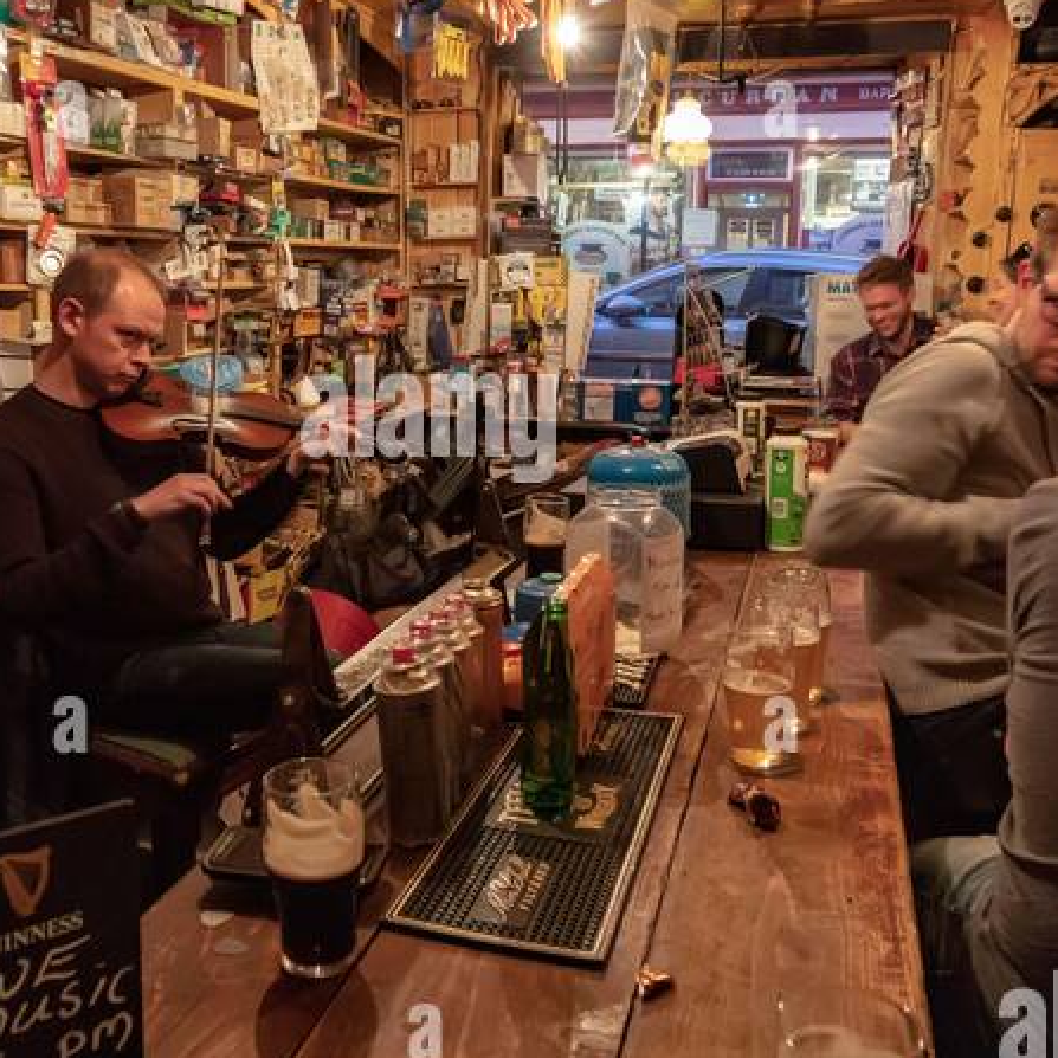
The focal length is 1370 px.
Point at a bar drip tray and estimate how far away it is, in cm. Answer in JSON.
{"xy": [543, 855], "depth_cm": 126.0}
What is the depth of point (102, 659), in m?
2.094
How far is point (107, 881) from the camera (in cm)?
93.2
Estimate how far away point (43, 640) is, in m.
2.085
